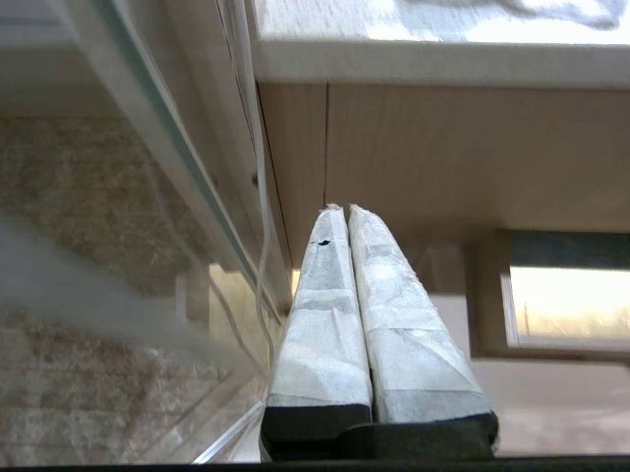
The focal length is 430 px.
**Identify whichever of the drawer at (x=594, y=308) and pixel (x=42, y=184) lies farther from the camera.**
Pixel (x=42, y=184)

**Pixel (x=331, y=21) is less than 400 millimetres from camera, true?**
Yes

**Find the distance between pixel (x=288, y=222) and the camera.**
602 millimetres

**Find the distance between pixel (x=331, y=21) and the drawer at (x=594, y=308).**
811 millimetres

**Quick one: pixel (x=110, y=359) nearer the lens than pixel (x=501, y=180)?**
No

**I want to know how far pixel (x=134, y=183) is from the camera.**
1072 millimetres

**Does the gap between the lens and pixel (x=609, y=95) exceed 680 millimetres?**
No

